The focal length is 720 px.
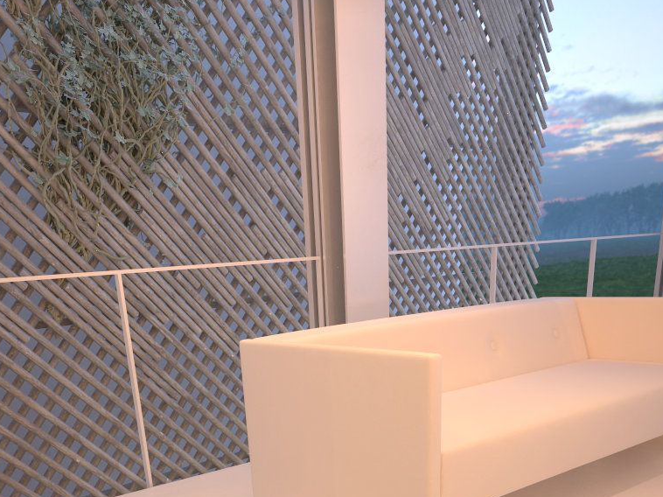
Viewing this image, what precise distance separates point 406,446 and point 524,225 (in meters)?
4.89

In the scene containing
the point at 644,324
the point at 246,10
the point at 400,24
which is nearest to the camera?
the point at 644,324

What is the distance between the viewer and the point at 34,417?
4285 millimetres

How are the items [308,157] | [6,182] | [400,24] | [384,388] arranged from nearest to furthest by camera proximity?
[384,388]
[308,157]
[6,182]
[400,24]

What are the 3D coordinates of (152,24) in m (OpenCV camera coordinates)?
(-0.73, -0.83, 3.49)

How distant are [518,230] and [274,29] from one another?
2.56m

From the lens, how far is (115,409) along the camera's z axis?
15.2 feet

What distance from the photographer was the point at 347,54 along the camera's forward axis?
1.97 metres

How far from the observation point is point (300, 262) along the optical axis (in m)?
4.04

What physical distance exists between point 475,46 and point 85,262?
9.78ft

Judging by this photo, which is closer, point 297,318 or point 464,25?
point 464,25

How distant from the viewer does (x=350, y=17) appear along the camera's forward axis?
6.50 feet

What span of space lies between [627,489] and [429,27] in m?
3.75

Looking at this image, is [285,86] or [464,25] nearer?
[285,86]

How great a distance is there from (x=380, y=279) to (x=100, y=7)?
1.97 m

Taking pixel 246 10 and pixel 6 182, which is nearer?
pixel 246 10

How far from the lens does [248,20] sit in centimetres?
392

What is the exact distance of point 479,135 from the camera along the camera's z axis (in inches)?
206

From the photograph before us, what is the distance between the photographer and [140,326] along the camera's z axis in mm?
3296

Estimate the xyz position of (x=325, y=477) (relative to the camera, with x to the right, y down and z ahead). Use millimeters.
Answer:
(-7, 378, 1243)

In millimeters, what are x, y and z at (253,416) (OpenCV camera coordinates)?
(-151, 303, 1407)

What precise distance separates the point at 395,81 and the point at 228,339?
181 cm

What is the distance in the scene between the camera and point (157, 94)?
11.3 feet
